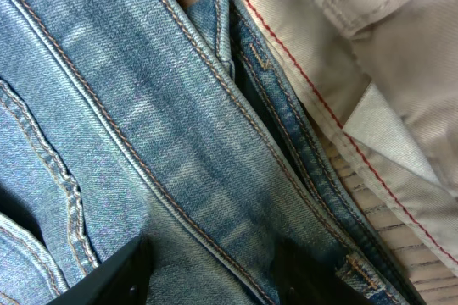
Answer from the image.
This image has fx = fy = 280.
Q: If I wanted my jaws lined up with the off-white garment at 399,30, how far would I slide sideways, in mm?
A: The left/right displacement of the off-white garment at 399,30 relative to the tool tip is 38 mm to the right.
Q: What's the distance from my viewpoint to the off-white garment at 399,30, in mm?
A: The off-white garment at 399,30 is at a depth of 55 mm.
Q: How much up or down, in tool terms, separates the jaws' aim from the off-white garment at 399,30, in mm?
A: In the end effector frame, the vertical misalignment between the approach axis and the off-white garment at 399,30 is 71 mm up.
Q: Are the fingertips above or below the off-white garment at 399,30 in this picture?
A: In the picture, the fingertips are below the off-white garment at 399,30.
